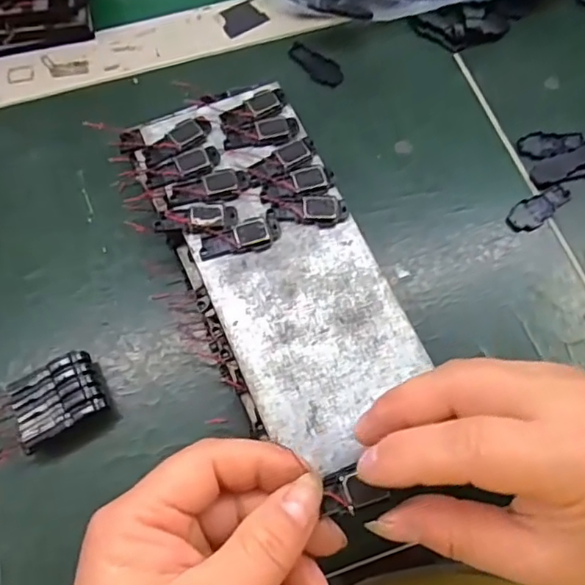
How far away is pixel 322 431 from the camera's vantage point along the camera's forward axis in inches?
9.72

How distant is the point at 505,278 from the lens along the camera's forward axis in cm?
30.4

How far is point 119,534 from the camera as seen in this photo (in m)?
0.183

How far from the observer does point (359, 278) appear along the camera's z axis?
0.273 m

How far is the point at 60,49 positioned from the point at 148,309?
184 millimetres

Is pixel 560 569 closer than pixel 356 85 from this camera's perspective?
Yes

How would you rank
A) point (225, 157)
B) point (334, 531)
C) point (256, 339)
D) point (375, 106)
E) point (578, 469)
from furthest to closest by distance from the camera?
point (375, 106) → point (225, 157) → point (256, 339) → point (334, 531) → point (578, 469)

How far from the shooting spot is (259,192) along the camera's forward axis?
0.288 meters

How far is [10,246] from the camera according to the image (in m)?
0.311

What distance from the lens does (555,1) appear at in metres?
0.378

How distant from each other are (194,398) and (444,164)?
0.621 feet

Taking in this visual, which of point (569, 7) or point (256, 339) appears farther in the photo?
point (569, 7)

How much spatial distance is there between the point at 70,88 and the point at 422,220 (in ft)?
0.732

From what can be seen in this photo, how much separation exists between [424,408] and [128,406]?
0.469 feet

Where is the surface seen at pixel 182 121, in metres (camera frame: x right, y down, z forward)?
(-0.058, -0.090, 0.303)

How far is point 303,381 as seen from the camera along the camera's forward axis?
0.254 meters

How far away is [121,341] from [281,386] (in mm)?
89

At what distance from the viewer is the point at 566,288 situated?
30.1cm

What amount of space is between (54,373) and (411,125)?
0.235 m

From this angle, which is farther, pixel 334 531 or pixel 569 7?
pixel 569 7

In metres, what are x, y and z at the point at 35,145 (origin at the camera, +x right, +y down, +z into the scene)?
(-0.148, -0.084, 0.333)

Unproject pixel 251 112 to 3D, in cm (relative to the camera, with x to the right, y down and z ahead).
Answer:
(-2.1, -9.5, 30.5)

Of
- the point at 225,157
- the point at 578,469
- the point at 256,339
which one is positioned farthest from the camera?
the point at 225,157
